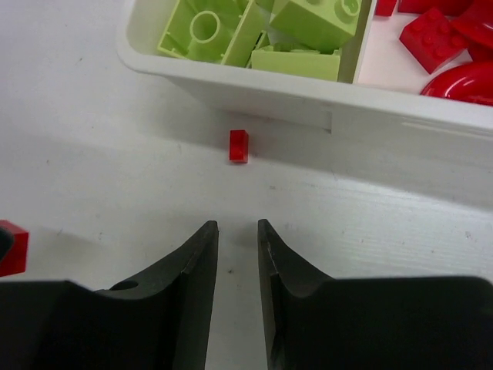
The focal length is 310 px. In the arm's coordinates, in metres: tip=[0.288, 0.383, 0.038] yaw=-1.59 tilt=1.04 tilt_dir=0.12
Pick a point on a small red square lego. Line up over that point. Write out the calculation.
Small red square lego: at (12, 265)
Going straight down, the gripper lands at: (243, 227)
Error right in the picture ≈ -0.067 m
Error up in the picture ≈ -0.014 m
Picture right, in the arm's axes = (cos(yaw), sin(yaw)) = (cos(-1.59), sin(-1.59)) = (-0.019, -1.000)
Picture up, in the arm's axes = (-sin(yaw), cos(yaw)) = (1.000, -0.019)
Move = error right · picture right + error up · picture up = -0.067 · (-0.019, -1.000) + (-0.014) · (1.000, -0.019) = (-0.013, 0.067) m
Goal = tip + move = (0.288, 0.383) + (-0.013, 0.067) = (0.275, 0.450) m
Length of the move = √((-0.013)² + 0.067²) = 0.068 m
Already lined up (within 0.02 m)? 0.068 ≥ 0.02, so no
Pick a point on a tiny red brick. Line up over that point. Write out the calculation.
Tiny red brick: at (430, 38)
Going straight down, the gripper lands at: (243, 227)
Error right in the picture ≈ 0.090 m
Error up in the picture ≈ 0.082 m
Picture right, in the arm's axes = (cos(yaw), sin(yaw)) = (cos(-1.59), sin(-1.59)) = (-0.019, -1.000)
Picture up, in the arm's axes = (-sin(yaw), cos(yaw)) = (1.000, -0.019)
Move = error right · picture right + error up · picture up = 0.090 · (-0.019, -1.000) + 0.082 · (1.000, -0.019) = (0.080, -0.092) m
Goal = tip + move = (0.288, 0.383) + (0.080, -0.092) = (0.368, 0.291) m
Length of the move = √(0.080² + (-0.092)²) = 0.122 m
Already lined up (within 0.02 m)? 0.122 ≥ 0.02, so no
